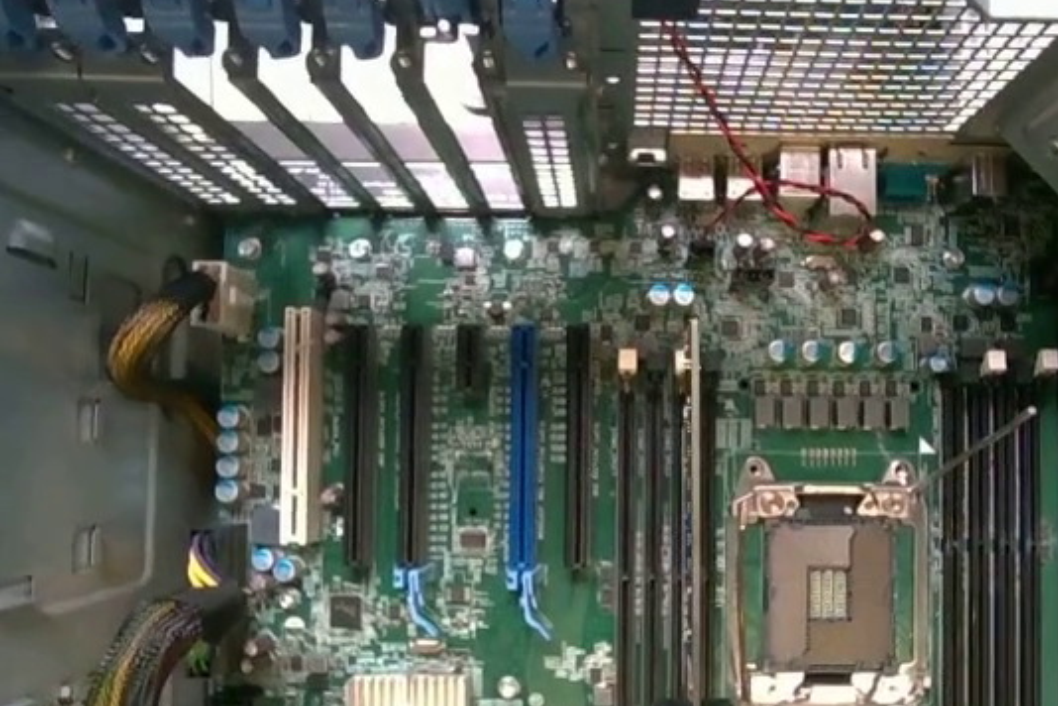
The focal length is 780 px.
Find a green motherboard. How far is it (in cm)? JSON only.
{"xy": [446, 639], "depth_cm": 29.4}
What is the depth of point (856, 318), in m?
0.30
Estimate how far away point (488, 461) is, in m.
0.30
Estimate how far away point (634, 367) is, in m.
0.28
